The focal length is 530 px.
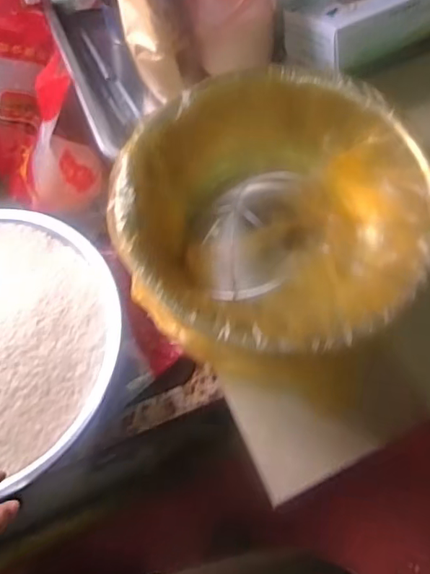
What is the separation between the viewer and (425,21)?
645 millimetres

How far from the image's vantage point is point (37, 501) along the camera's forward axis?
1072mm

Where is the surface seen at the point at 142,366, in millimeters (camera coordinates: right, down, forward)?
(-128, 129, 975)

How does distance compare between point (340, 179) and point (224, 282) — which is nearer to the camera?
point (224, 282)

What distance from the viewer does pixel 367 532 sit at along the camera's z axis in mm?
1270

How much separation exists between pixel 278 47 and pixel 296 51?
0.046 meters

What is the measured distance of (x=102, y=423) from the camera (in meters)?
0.936

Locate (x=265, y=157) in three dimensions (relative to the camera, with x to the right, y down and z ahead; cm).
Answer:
(6.5, -16.9, 65.0)

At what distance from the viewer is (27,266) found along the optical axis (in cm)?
88.9

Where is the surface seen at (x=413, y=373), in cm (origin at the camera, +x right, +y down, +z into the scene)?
(22.4, 9.1, 62.2)

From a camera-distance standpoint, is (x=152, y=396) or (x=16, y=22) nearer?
(x=16, y=22)

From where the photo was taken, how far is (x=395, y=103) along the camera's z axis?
689mm

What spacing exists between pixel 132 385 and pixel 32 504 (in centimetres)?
31.9

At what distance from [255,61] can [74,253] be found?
0.439m

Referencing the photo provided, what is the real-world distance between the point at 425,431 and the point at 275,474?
800 mm

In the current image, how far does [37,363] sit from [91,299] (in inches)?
4.88

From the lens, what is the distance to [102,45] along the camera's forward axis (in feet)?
2.648

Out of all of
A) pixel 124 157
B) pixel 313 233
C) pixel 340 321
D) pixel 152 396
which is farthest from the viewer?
pixel 152 396

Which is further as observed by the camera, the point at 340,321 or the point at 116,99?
the point at 116,99

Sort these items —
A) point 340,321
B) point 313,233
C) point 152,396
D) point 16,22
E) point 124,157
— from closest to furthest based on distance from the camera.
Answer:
point 340,321
point 124,157
point 313,233
point 16,22
point 152,396

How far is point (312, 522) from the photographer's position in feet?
4.262

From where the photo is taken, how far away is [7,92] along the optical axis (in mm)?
820

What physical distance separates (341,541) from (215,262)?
94.9 cm
